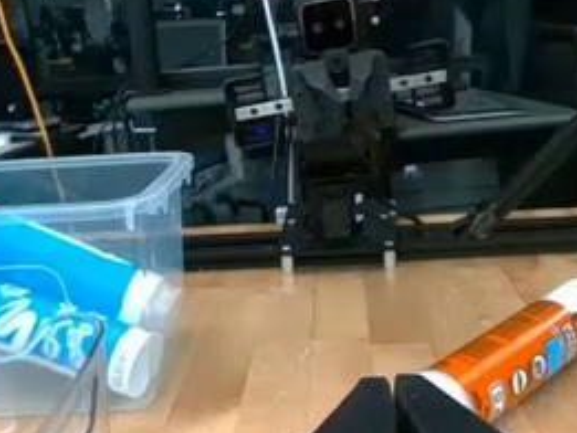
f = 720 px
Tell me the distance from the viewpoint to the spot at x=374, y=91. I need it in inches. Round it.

23 inches or so.

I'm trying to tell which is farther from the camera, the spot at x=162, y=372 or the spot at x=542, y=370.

The spot at x=162, y=372 is the farther one.

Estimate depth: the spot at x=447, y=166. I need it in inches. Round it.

Close to 50 inches.

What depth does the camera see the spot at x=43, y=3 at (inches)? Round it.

125 inches, roughly.

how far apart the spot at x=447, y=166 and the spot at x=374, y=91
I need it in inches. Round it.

Approximately 28 inches.

